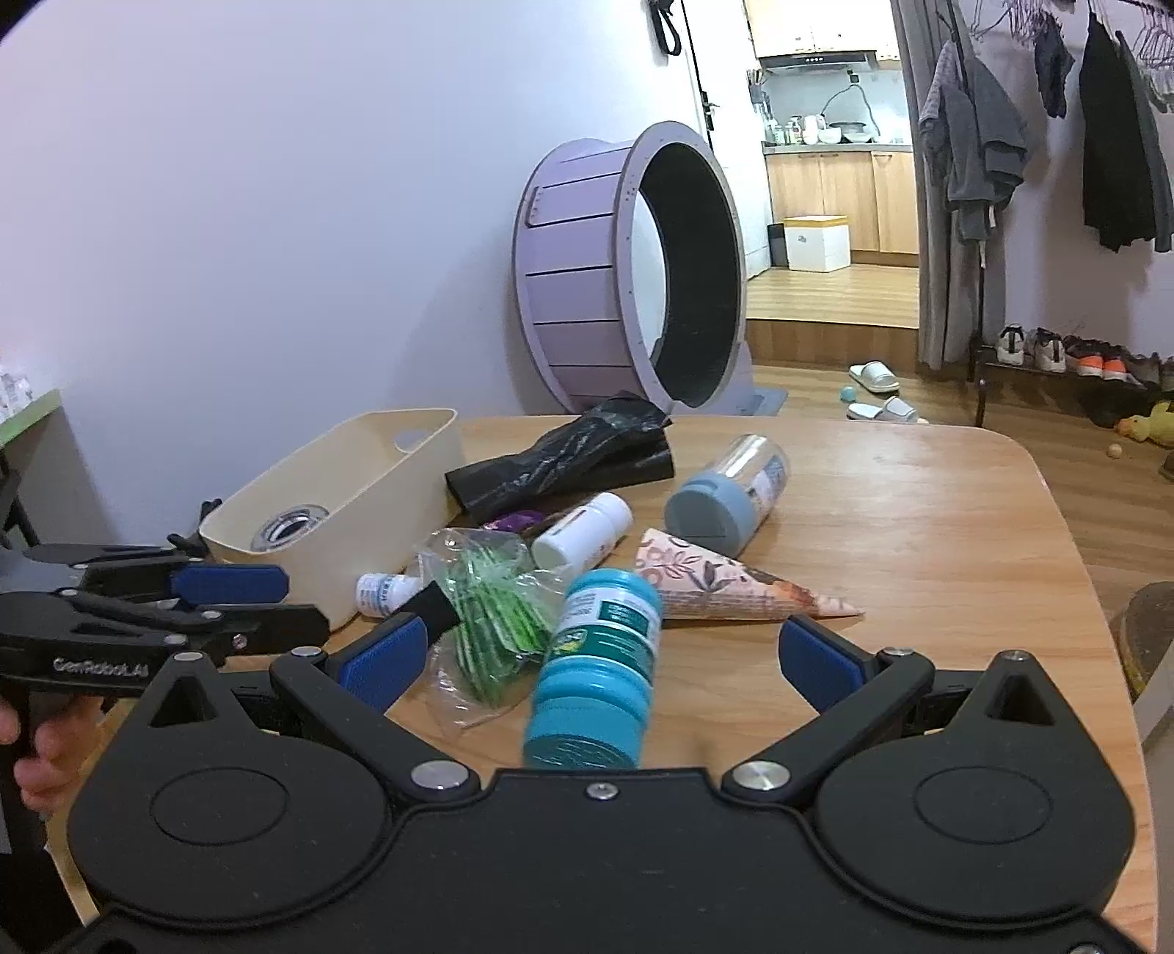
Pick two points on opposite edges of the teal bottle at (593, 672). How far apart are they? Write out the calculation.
Real size ≈ 4.3 cm
Opposite edges: (544, 663), (653, 683)
Size in pixels = √((653 − 544)² + (683 − 663)²) = 111 px
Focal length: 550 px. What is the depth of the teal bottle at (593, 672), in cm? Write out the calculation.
Depth = focal length × real size / size in pixels = 550 × 4.3 / 111 = 21.3 cm
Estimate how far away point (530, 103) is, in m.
1.192
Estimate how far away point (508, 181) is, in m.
1.201
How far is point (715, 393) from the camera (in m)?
1.496
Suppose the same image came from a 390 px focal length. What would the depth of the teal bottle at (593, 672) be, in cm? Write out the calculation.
Depth = focal length × real size / size in pixels = 390 × 4.3 / 111 = 15.1 cm
